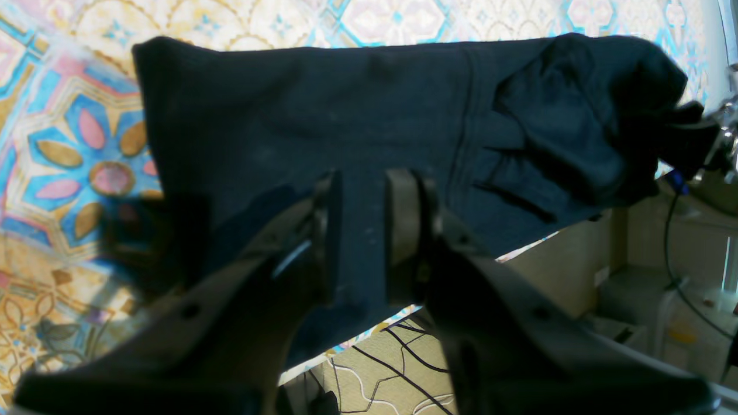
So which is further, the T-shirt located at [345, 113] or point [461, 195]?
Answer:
Looks like point [461, 195].
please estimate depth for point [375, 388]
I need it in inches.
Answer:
About 50.4 inches.
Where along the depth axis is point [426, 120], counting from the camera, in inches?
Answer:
8.3 inches, roughly.
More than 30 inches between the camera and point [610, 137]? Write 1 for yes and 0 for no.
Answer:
0
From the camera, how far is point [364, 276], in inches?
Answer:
The depth is 8.2 inches.
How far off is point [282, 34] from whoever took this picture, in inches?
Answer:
Close to 7.2 inches.
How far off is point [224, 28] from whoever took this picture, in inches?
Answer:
Its depth is about 6.6 inches.
